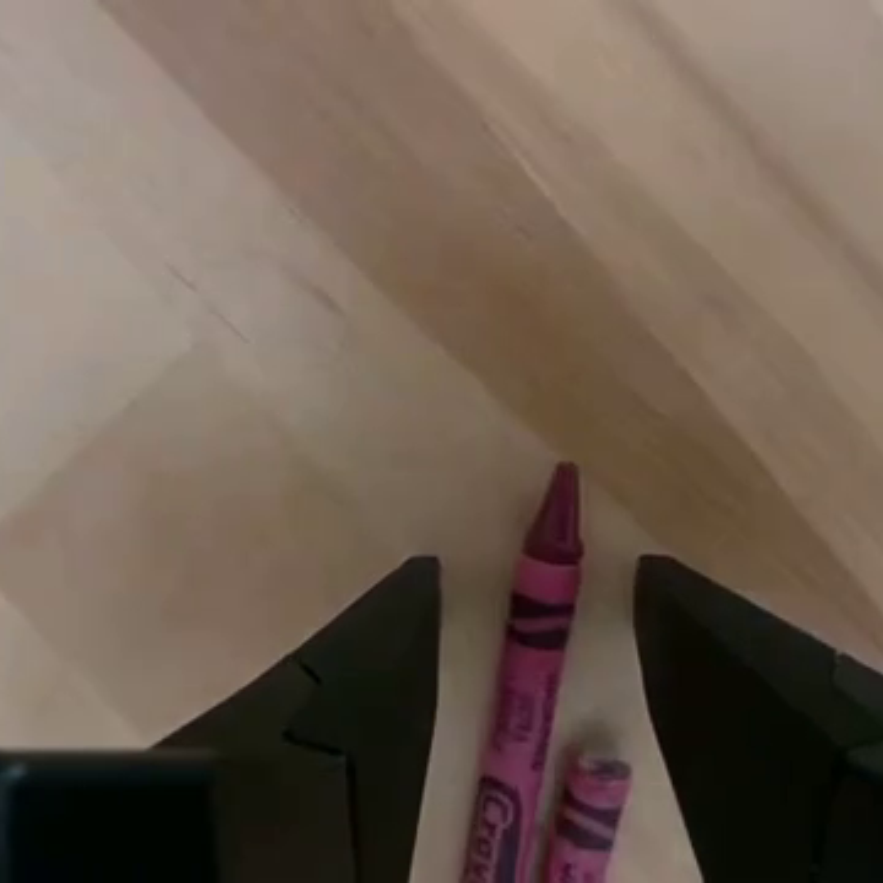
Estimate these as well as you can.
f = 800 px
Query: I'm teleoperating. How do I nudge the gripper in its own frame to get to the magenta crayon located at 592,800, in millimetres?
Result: right: 7 mm, then down: 29 mm, then back: 10 mm
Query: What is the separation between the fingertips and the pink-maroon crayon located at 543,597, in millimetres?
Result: 5 mm
